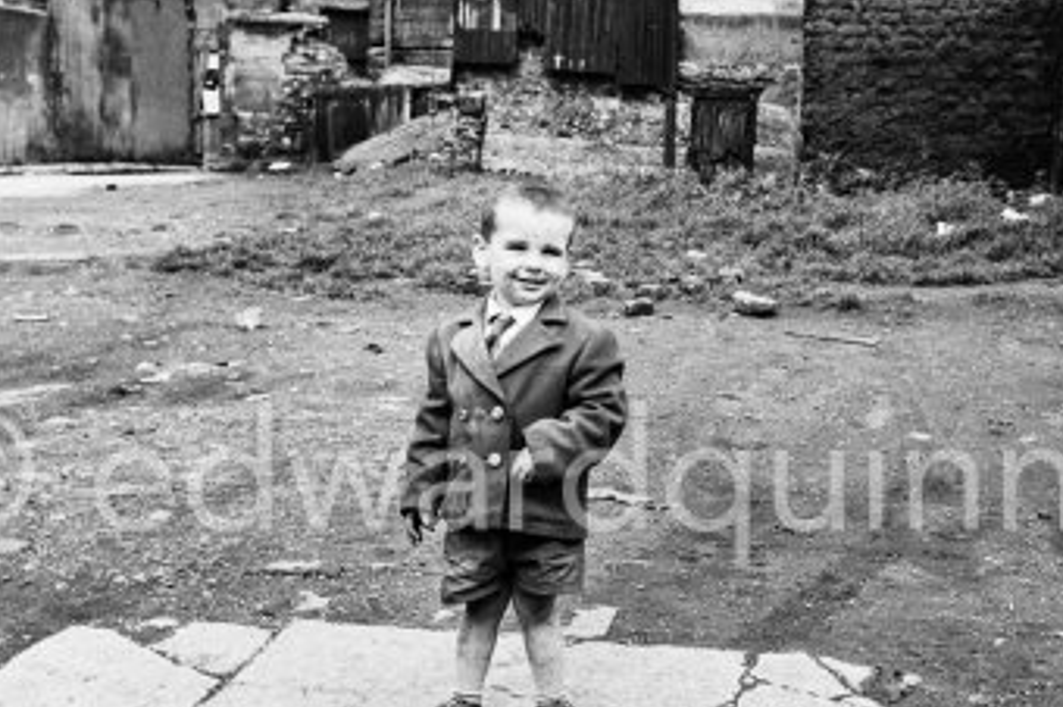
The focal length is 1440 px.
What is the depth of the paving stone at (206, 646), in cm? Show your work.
Edges: (156, 643), (256, 653)
Actual span: about 23.9 cm
Apparent span = sqrt((256 - 156)^2 + (653 - 643)^2) = 100 px
Depth = focal length * actual span / apparent span = 1440 * 23.9 / 100 = 344.2 cm
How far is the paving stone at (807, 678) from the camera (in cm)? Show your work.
Edges: (753, 666), (853, 694)
Actual span: about 24.0 cm
Apparent span = sqrt((853 - 753)^2 + (694 - 666)^2) = 104 px
Depth = focal length * actual span / apparent span = 1440 * 24.0 / 104 = 332.3 cm
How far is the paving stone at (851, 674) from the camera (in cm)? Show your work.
Edges: (817, 659), (876, 673)
Actual span: about 14.1 cm
Apparent span = sqrt((876 - 817)^2 + (673 - 659)^2) = 61 px
Depth = focal length * actual span / apparent span = 1440 * 14.1 / 61 = 332.9 cm
